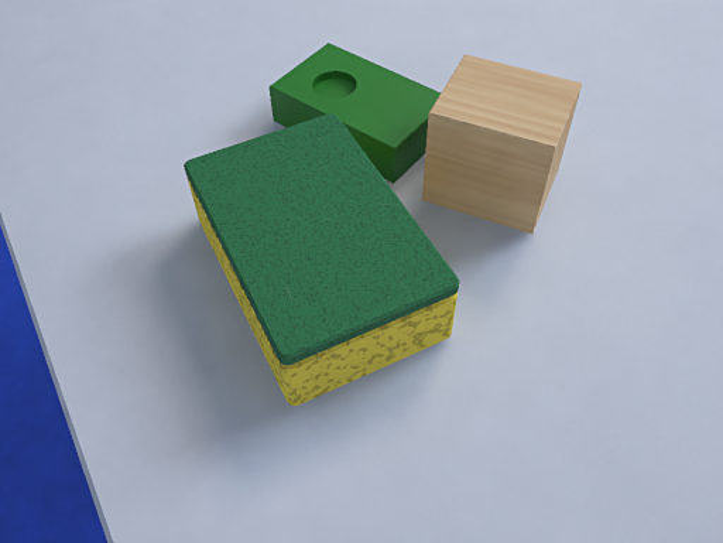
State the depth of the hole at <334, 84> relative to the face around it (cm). 0.5 cm
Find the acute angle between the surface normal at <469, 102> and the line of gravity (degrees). 0°
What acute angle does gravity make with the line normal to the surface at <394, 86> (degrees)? 0°
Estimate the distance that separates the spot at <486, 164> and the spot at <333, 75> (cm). 10.5 cm
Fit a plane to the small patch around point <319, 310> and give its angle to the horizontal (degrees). 0°
